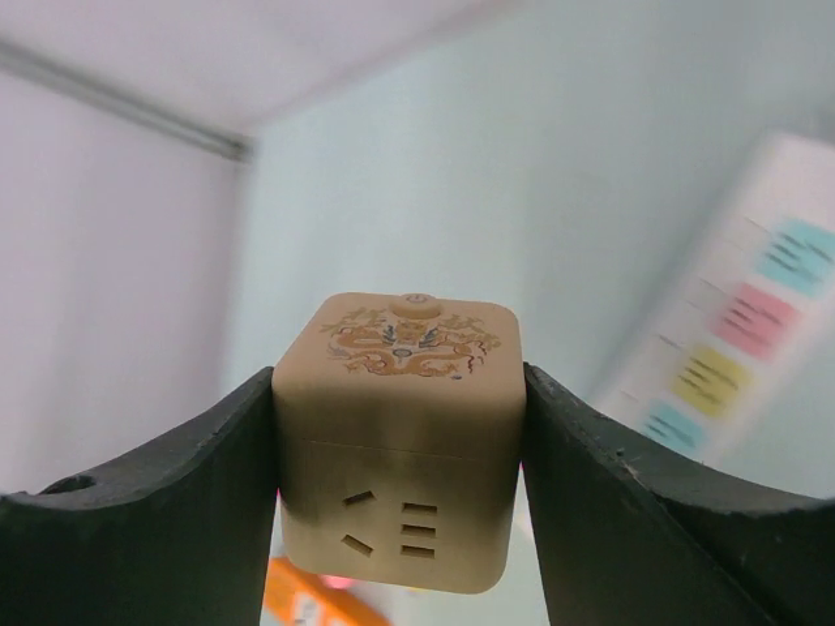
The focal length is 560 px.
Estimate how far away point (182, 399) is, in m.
0.805
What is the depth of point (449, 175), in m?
0.519
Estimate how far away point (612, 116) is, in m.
0.417
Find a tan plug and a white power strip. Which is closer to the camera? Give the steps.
Tan plug: at (397, 377), depth ≈ 11.9 cm
White power strip: at (827, 202), depth ≈ 29.3 cm
Comparison: 11.9 < 29.3
Closer to the camera: tan plug
